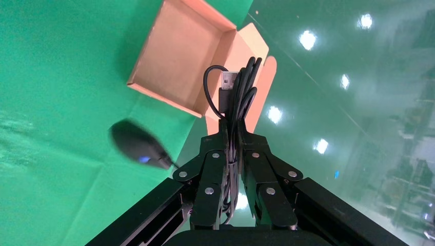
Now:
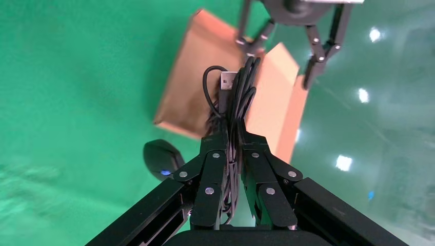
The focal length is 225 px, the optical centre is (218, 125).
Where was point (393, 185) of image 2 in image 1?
[360, 167]
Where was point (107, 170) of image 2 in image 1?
[82, 128]
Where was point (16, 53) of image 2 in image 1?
out of view
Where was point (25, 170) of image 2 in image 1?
[2, 120]
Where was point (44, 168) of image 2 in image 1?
[21, 121]
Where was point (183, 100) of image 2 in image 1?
[157, 68]
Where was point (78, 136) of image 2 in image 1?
[54, 93]
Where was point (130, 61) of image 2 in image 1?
[106, 26]
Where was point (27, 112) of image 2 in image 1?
[3, 66]
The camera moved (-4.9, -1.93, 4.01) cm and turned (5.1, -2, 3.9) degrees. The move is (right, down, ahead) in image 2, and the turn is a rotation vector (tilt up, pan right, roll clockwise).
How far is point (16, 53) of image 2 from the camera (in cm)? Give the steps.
Same point in image 1: out of view, so can't triangulate
Depth by eye ≈ 32.4 cm
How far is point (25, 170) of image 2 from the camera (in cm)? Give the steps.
Same point in image 1: (2, 120)
Lens distortion: small
With the camera's turn undone = (2, 120) rotated by (-5.1, 2, -3.9) degrees = (16, 154)
Shift in y = 154 - 170 = -16 px
Pixels from centre = 154 - 125 = 29 px
Depth = (focal length · move down - pixels from centre · move ahead) / shift = (225 · (-1.93) - 29 · 4.01) / (-16) = (-434.25 - 116.29) / (-16) = -550.54 / (-16) = 34.4 cm
